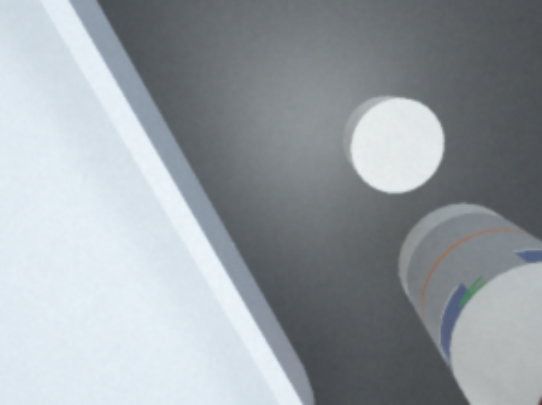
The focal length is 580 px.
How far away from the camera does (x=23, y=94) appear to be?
199 millimetres

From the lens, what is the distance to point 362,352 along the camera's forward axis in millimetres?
218

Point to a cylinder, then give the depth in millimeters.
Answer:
(393, 142), 177 millimeters

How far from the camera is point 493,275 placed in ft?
0.46

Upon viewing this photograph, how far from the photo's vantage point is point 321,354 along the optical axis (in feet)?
0.72

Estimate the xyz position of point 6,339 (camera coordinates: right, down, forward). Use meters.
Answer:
(-0.098, 0.052, 0.216)

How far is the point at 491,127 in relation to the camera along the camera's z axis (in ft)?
0.66

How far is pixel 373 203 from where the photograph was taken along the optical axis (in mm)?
206

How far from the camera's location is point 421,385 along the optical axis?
0.22m

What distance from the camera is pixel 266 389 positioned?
21.8 centimetres
